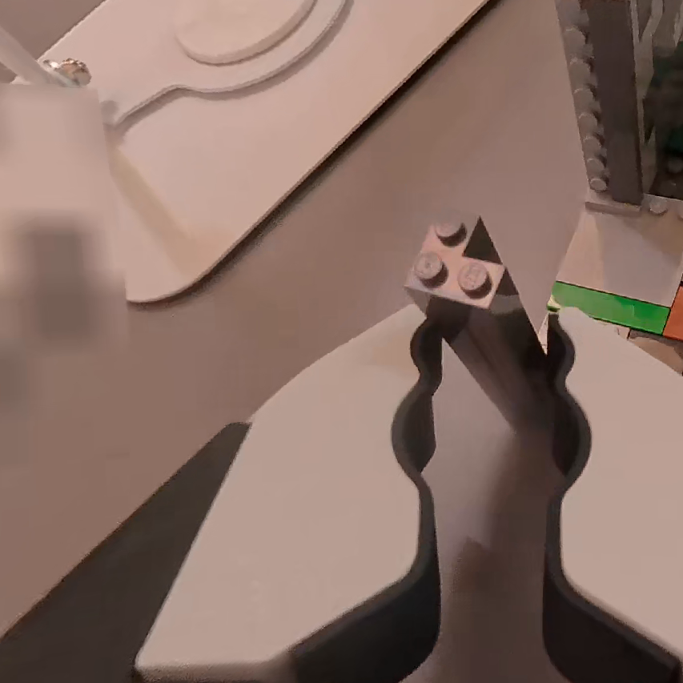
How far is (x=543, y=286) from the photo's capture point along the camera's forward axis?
177 millimetres

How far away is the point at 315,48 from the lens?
25.7cm

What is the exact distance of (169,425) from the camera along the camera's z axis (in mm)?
217

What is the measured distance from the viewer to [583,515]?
0.074m

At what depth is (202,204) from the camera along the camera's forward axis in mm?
247

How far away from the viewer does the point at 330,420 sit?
0.096 meters

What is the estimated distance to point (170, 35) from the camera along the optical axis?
0.967 ft

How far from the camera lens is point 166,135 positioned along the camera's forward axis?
0.892ft
